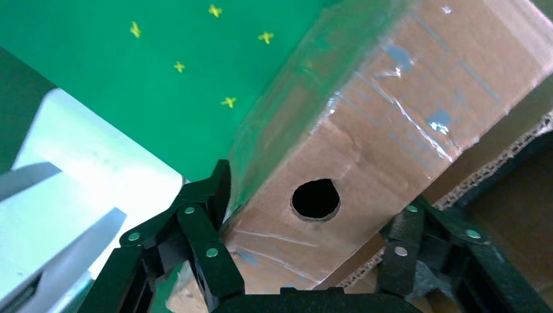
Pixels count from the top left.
<question>Let me know the depth of the green cloth seen at (143,85). Tell me briefly.</question>
<answer>The range from the camera to the green cloth seen at (143,85) is 33.6 cm.</answer>
<question>Let me know the depth of the cardboard box seen at (385,130). Tell me briefly.</question>
<answer>The range from the camera to the cardboard box seen at (385,130) is 10.1 cm.</answer>
<question>Let me know the depth of the surface at (400,121). Tell me briefly.</question>
<answer>The range from the camera to the surface at (400,121) is 9.9 cm.</answer>
<question>Let me know the depth of the surface at (70,47). Tell me briefly.</question>
<answer>The range from the camera to the surface at (70,47) is 32.7 cm.</answer>
